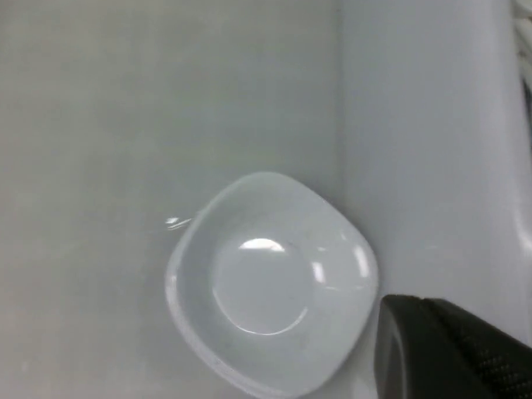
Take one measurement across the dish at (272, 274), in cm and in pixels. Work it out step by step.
Actual size ≈ 13.2 cm
Edge pixels: (190, 225), (352, 347)
Size in pixels = √((352 - 190)² + (347 - 225)²) = 203 px
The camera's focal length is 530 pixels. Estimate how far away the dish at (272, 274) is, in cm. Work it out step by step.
Depth = focal length × actual size / size in pixels = 530 × 13.2 / 203 = 34.5 cm
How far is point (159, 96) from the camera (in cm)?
38.6
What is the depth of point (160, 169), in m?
0.369
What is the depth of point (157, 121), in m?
0.380
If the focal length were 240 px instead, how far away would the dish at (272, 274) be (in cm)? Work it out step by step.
Depth = focal length × actual size / size in pixels = 240 × 13.2 / 203 = 15.6 cm
